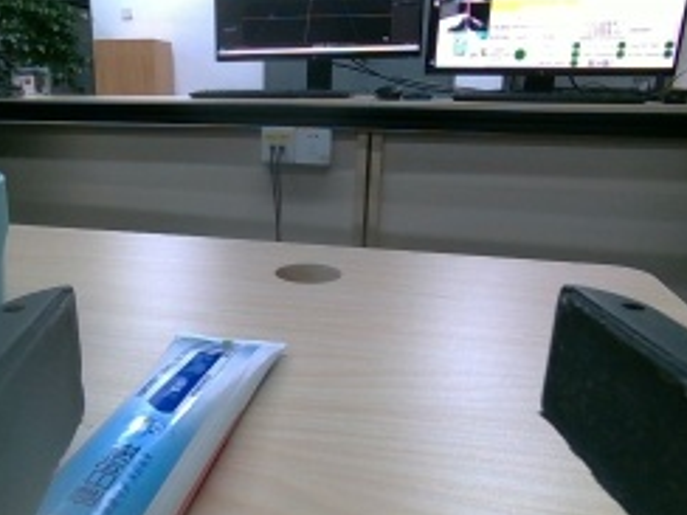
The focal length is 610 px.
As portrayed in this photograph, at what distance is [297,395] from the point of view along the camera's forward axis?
27.7cm

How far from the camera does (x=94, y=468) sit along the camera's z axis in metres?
0.160

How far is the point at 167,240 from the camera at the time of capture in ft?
1.742

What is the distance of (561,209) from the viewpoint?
1463 millimetres

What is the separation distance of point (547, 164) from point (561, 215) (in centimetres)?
12.2

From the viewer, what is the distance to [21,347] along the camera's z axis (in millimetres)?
74

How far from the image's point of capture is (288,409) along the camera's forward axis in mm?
264

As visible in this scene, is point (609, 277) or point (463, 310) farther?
point (609, 277)

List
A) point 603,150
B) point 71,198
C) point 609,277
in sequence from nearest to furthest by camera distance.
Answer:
point 609,277
point 603,150
point 71,198

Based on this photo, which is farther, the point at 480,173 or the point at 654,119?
the point at 480,173

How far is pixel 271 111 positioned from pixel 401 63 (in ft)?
2.843

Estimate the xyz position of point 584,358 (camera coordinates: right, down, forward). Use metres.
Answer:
(0.032, 0.014, 0.087)

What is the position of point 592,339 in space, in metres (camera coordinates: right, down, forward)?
(0.033, 0.011, 0.086)

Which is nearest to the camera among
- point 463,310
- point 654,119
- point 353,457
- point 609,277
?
point 353,457

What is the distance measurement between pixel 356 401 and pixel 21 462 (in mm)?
213

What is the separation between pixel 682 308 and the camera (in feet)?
1.379

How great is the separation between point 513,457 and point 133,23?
2.979 meters

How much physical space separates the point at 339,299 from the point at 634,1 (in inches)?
57.89

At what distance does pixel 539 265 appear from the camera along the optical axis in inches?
19.50

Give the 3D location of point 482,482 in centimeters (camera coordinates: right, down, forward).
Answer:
(4.9, 8.1, 22.5)

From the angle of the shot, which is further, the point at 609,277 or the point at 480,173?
the point at 480,173

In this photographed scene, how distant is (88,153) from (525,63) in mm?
1143

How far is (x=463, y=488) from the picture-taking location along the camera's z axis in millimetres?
221
